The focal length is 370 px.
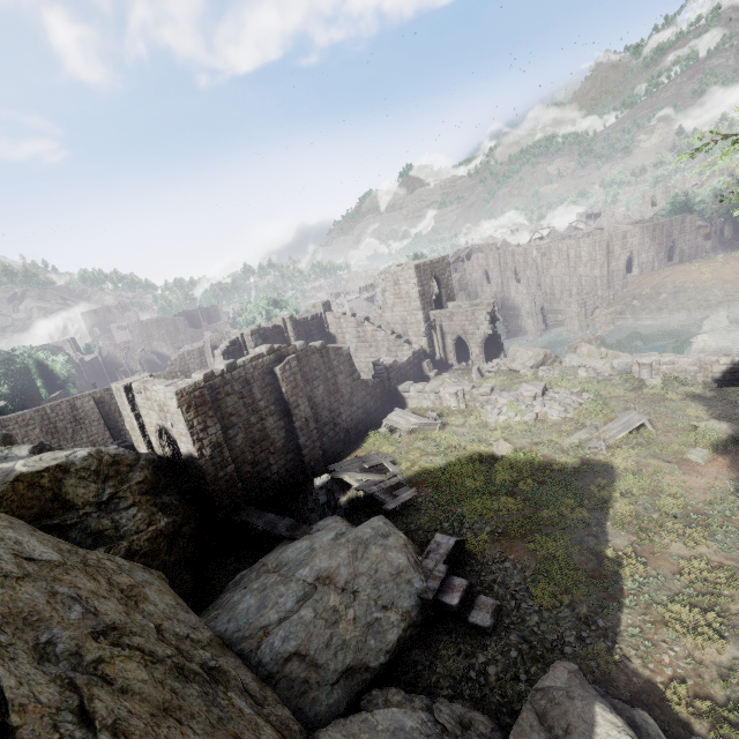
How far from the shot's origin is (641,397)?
19.1m

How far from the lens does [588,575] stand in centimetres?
1042

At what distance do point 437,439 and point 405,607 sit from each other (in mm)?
11203

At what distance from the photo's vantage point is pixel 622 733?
19.6 ft

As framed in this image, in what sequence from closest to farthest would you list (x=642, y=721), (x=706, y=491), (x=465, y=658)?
(x=642, y=721)
(x=465, y=658)
(x=706, y=491)

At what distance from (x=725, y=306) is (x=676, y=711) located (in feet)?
143

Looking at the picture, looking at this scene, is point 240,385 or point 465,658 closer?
point 465,658

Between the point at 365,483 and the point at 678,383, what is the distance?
17.4m

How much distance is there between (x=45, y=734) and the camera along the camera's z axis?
406 cm

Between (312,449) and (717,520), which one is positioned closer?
(717,520)

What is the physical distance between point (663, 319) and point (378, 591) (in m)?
43.6

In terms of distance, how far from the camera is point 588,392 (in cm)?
2127

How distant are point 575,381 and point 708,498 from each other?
35.7ft

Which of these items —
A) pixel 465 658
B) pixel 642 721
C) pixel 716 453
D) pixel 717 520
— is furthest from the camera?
pixel 716 453

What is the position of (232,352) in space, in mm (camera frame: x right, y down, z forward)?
(-10068, -1232, 27188)

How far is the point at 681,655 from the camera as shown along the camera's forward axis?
8.04 m

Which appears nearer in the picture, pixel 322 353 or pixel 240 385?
pixel 240 385

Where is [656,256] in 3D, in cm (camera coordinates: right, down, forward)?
(3786, -1485, 4875)

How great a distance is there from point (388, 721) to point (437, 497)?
8.88 m

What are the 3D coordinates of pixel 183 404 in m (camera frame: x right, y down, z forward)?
(-7.29, 1.38, 14.44)

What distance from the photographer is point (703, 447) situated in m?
13.9

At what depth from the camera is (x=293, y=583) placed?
10867mm

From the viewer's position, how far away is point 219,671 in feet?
24.2
